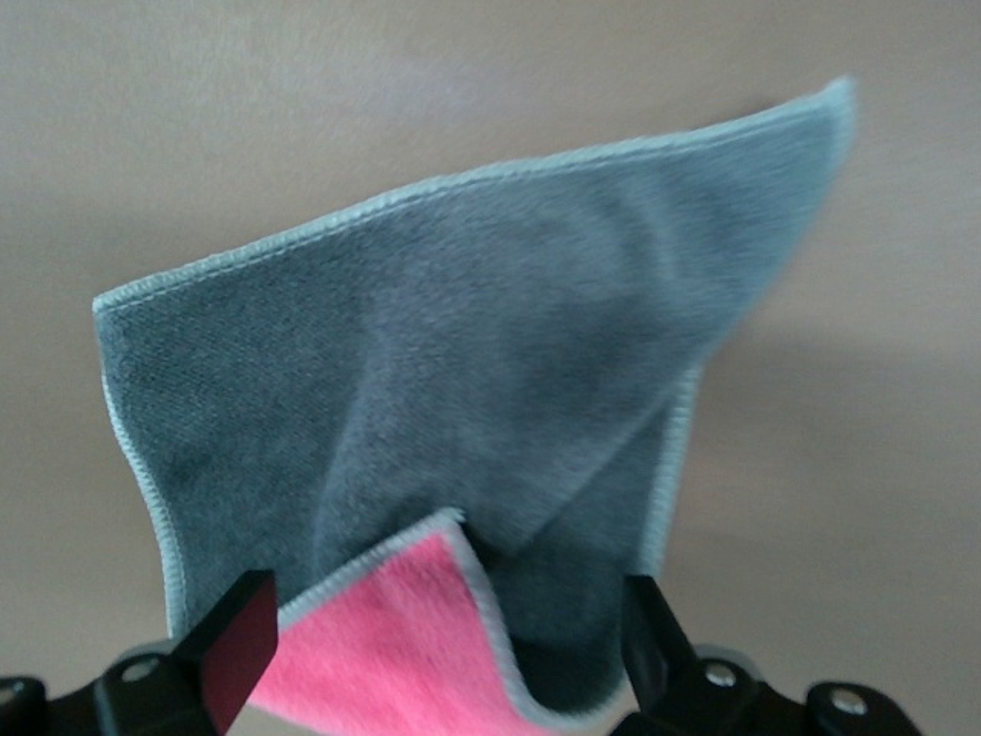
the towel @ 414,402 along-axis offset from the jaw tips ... 1.0 in
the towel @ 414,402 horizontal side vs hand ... Left
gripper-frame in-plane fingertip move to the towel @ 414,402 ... Left: 0.5 in, then up: 1.9 in
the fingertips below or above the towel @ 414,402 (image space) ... Below
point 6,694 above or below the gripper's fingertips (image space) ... Below
